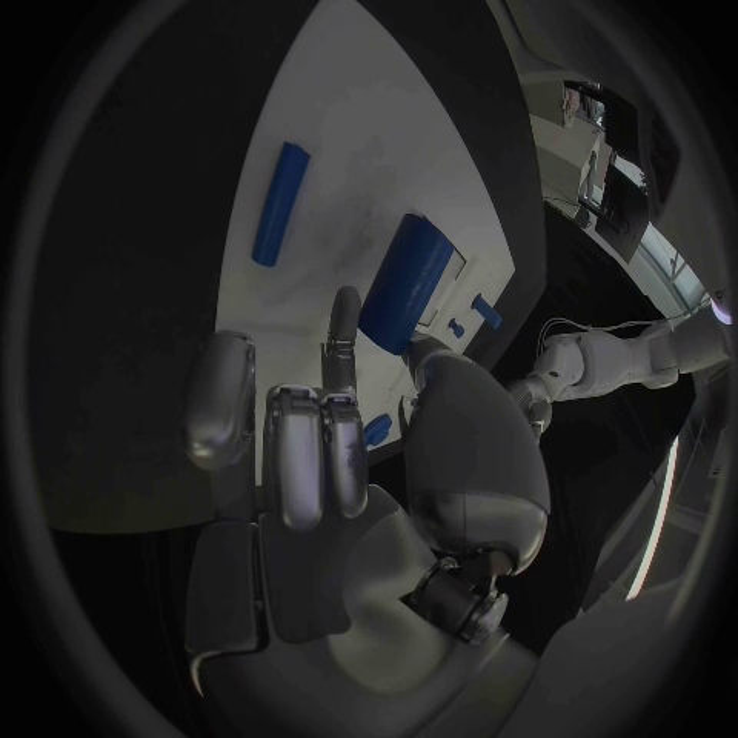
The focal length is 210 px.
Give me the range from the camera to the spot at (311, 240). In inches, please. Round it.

5 in

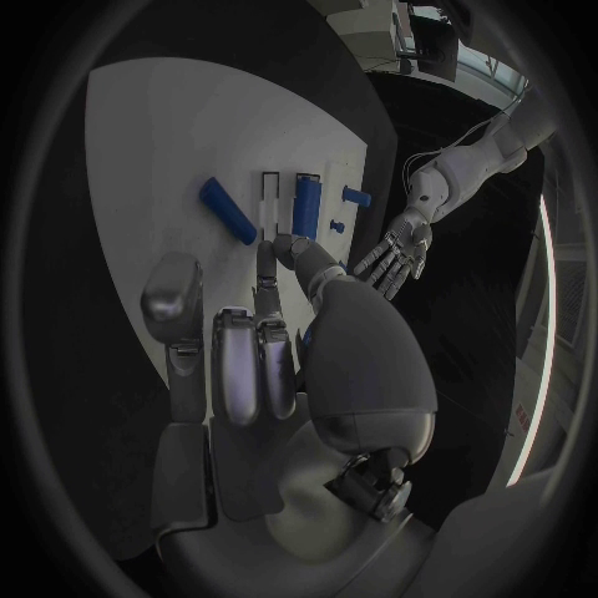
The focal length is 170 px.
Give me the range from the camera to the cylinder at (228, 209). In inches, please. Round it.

4 in

